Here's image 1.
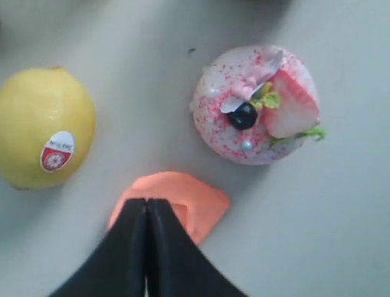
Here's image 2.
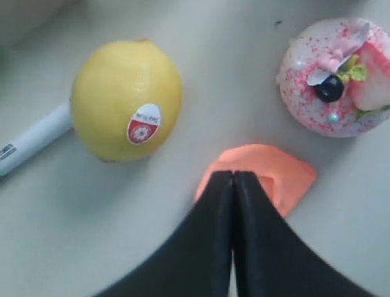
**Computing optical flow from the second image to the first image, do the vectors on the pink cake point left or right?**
Left.

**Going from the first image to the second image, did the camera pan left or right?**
Left.

